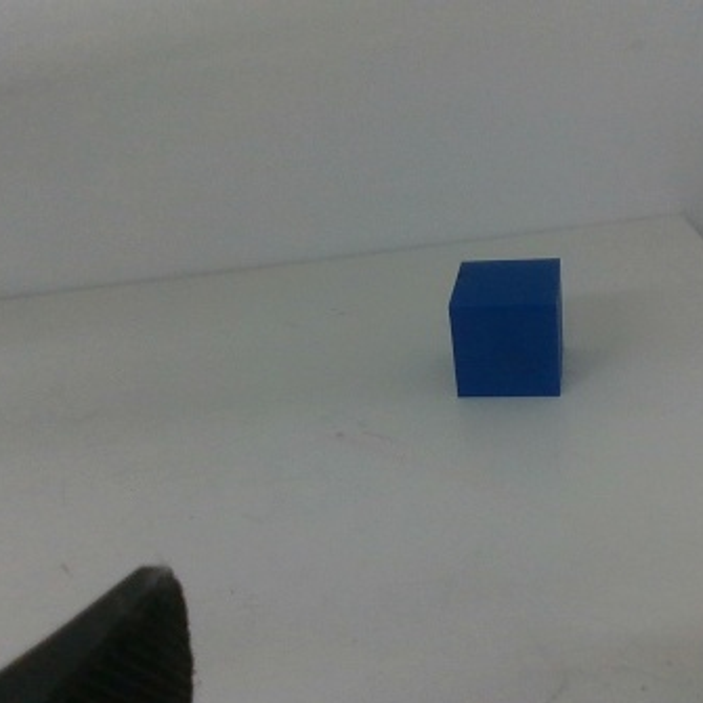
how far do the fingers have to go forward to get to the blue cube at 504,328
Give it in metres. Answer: Roughly 0.313 m.
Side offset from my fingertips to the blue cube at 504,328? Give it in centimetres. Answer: Right by 3.0 cm.
